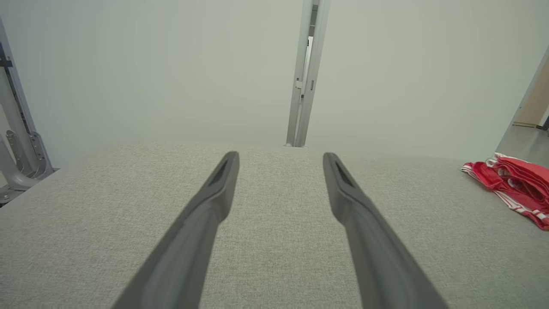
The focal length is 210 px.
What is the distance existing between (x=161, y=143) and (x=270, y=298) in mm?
413

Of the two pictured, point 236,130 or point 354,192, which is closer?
point 354,192

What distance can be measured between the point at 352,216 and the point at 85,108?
3.338ft

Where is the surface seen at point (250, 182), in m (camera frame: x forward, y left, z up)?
(0.361, 0.041, -0.062)

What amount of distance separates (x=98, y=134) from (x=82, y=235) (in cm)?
74.4

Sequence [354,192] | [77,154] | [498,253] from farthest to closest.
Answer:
[77,154]
[498,253]
[354,192]

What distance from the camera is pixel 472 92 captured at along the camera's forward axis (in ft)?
2.68

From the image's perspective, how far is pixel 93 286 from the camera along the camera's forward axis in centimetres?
19.6

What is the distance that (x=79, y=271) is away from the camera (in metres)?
0.21

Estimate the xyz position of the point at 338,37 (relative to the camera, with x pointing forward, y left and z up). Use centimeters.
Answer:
(70.8, -22.0, 37.3)

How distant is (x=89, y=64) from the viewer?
2.286ft

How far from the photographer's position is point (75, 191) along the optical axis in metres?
0.31

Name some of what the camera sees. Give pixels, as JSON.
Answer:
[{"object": "garment", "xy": [511, 180]}]

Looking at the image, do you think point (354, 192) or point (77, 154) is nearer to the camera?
point (354, 192)

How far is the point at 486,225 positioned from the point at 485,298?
0.15 meters

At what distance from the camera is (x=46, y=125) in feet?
2.53

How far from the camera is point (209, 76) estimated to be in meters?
0.74

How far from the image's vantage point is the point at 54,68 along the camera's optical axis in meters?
0.69
